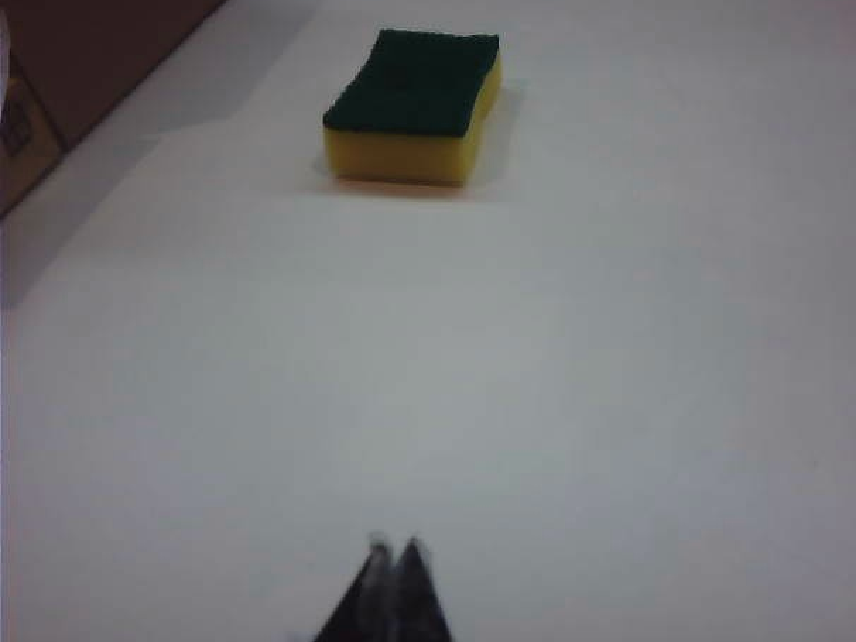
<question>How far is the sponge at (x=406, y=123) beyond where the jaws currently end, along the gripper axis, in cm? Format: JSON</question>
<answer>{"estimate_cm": 23.7}</answer>
